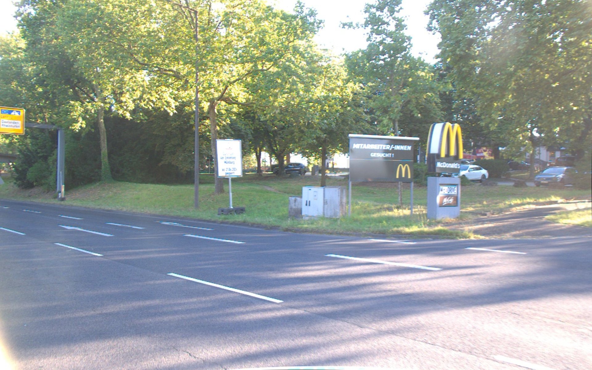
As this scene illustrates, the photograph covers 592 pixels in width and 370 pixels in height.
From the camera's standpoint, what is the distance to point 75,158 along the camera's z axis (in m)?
45.3

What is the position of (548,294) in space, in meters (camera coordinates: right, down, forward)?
(3.45, 1.50, 6.94)

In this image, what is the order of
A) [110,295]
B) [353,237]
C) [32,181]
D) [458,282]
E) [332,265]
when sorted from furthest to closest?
[32,181] → [353,237] → [332,265] → [458,282] → [110,295]

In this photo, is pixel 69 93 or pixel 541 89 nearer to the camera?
pixel 541 89

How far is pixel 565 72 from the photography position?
25.4 meters

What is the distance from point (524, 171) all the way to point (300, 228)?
52.4 m

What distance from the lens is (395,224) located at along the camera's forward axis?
16036mm

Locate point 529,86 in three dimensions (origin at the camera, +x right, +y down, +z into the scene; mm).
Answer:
(12004, -4763, 26080)

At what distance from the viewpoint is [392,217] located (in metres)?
17.7

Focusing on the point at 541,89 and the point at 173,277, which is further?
the point at 541,89

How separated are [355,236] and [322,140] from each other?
17654mm

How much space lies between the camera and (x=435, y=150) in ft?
59.1

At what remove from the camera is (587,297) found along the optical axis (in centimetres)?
675

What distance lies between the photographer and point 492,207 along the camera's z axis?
2040 centimetres

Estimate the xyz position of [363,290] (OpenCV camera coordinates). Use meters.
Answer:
(0.93, 1.51, 7.30)

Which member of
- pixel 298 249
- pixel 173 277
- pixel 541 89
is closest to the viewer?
pixel 173 277

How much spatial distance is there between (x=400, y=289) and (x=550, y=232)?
9.76m

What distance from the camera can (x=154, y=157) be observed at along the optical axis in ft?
152

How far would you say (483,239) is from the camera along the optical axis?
46.0ft

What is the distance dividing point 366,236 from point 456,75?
39.2 feet

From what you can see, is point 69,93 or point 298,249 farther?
point 69,93

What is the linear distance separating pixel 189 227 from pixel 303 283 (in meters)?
11.4

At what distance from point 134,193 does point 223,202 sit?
1129 cm
